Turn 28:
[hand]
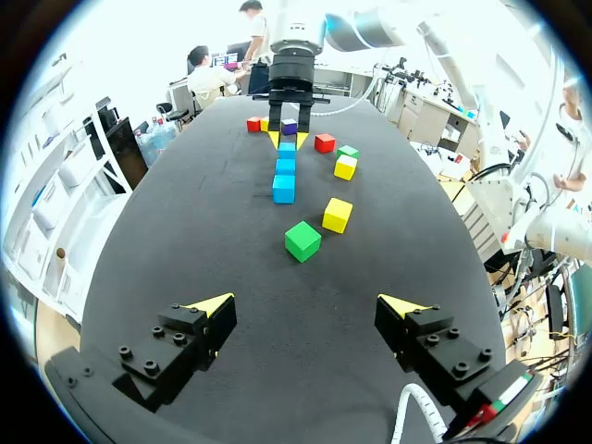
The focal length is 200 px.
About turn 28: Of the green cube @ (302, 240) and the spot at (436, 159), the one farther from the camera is the spot at (436, 159).
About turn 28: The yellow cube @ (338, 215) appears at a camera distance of 24 centimetres.
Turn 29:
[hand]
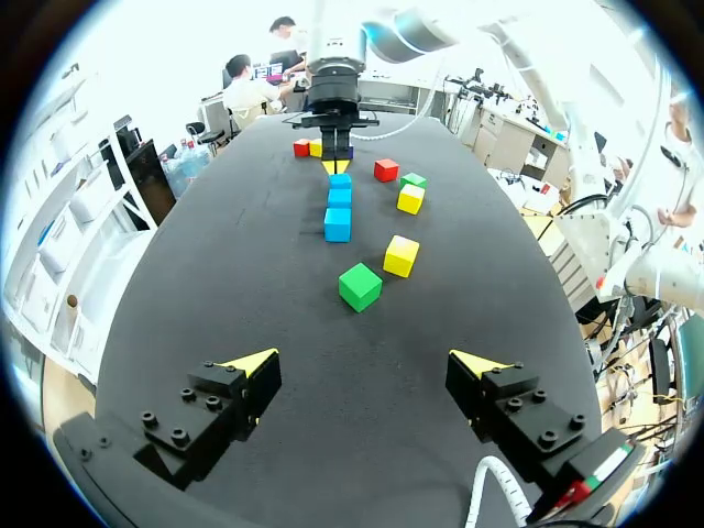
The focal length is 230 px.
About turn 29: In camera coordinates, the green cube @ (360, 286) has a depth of 22 centimetres.
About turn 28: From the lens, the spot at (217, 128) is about 46 centimetres away.
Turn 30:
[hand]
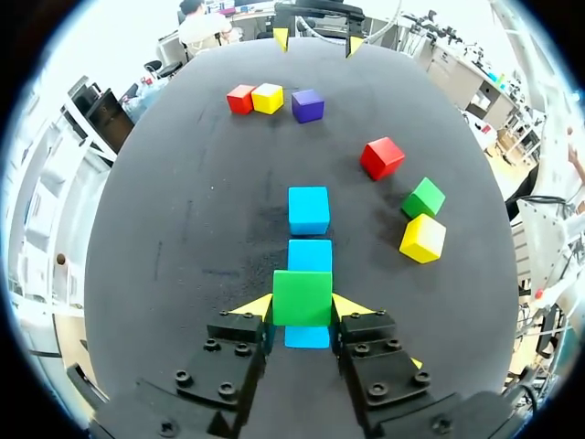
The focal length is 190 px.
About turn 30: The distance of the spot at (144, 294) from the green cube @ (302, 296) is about 18 centimetres.
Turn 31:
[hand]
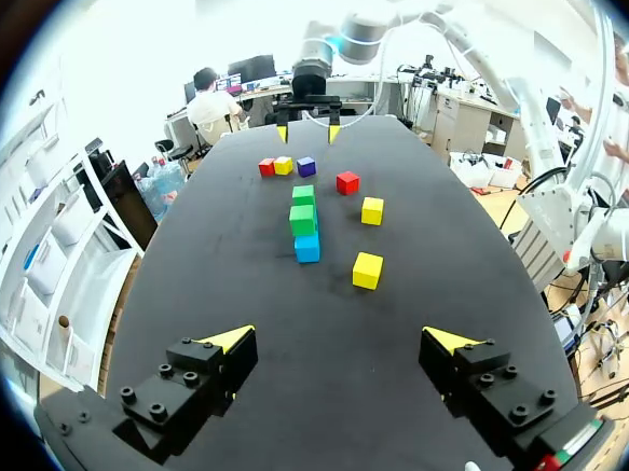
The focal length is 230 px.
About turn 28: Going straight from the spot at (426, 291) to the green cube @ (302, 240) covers 18 centimetres.
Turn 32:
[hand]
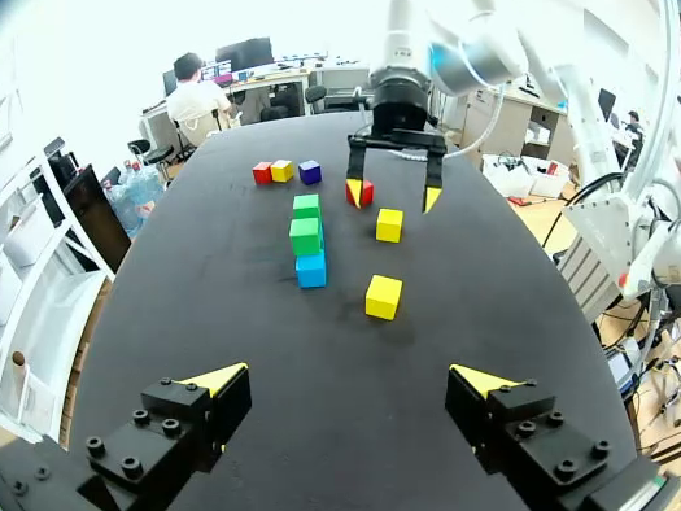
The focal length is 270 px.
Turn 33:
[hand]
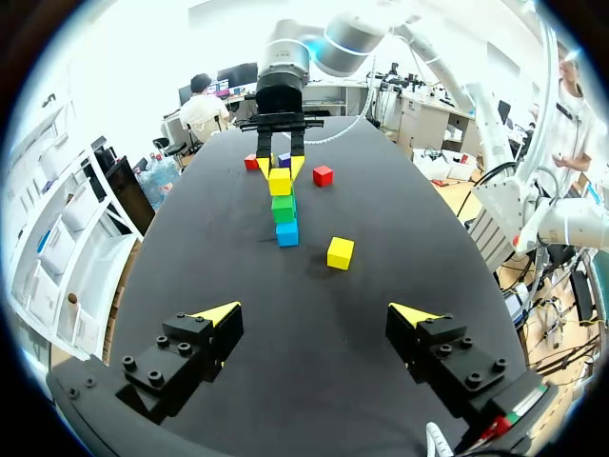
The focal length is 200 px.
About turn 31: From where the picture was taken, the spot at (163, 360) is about 22 centimetres away.
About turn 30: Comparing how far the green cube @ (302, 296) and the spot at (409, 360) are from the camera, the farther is the green cube @ (302, 296).
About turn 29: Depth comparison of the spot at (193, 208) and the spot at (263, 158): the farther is the spot at (263, 158).
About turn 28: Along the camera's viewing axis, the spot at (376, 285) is 22 centimetres out.
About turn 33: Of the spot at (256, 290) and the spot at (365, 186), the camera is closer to the spot at (256, 290).
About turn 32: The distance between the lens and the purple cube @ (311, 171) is 46 centimetres.
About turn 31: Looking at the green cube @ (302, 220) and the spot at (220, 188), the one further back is the spot at (220, 188).
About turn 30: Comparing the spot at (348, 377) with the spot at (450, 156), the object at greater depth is the spot at (450, 156).
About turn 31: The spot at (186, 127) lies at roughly 244 centimetres from the camera.
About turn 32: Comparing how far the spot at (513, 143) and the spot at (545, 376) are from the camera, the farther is the spot at (513, 143).
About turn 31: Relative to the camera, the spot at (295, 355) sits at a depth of 22 centimetres.
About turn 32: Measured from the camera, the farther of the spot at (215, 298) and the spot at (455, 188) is the spot at (455, 188).
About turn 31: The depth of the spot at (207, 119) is 178 centimetres.
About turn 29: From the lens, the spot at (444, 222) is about 33 centimetres away.
